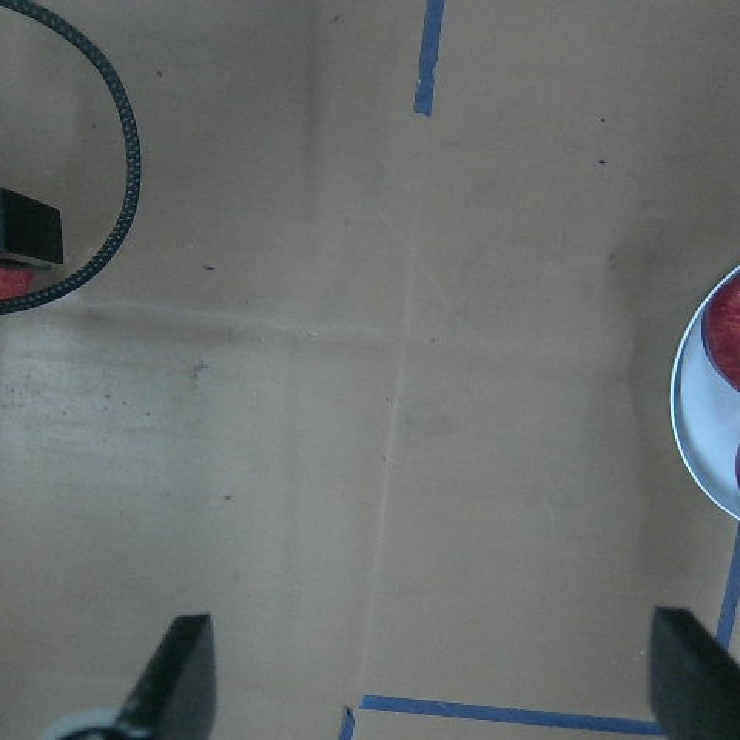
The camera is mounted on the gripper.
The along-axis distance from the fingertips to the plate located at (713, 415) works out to 28.1 cm.
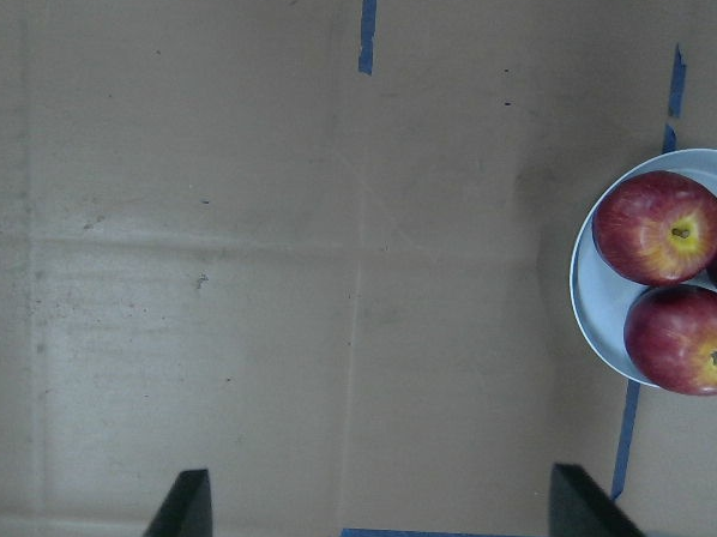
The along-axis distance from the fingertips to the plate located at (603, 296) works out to 28.0 cm.
